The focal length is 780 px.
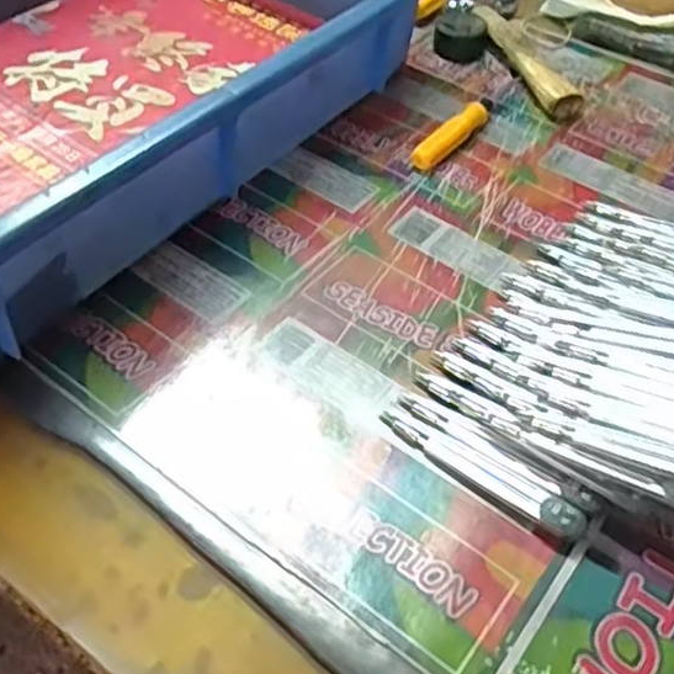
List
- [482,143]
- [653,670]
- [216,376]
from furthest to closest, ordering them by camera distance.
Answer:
[482,143]
[216,376]
[653,670]

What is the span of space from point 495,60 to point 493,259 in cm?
21.1

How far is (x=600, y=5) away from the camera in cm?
58.9

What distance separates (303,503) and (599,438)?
126mm

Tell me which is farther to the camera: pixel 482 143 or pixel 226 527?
pixel 482 143

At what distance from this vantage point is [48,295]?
1.187ft

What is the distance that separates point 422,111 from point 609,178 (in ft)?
0.422

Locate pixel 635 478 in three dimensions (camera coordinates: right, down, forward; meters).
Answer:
(0.120, 0.057, 0.314)

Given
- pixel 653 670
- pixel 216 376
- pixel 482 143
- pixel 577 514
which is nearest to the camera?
pixel 653 670

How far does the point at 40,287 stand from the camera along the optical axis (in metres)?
0.352

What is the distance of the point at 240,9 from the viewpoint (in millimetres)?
590

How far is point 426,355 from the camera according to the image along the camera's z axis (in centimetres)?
38.2

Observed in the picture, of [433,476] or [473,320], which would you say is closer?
[433,476]

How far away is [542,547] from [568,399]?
6.5cm

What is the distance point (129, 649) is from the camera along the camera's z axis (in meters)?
0.287

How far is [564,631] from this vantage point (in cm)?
29.4

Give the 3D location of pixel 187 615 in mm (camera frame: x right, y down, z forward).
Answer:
(-56, 105, 296)

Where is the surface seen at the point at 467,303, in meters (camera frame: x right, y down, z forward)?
(0.068, -0.017, 0.406)

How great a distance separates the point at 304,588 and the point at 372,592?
2.6 cm

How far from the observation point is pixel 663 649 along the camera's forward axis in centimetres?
29.2

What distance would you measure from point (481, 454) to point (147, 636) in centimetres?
15.5

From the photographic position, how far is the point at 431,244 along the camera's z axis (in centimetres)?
43.5

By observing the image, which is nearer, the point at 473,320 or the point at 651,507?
the point at 651,507
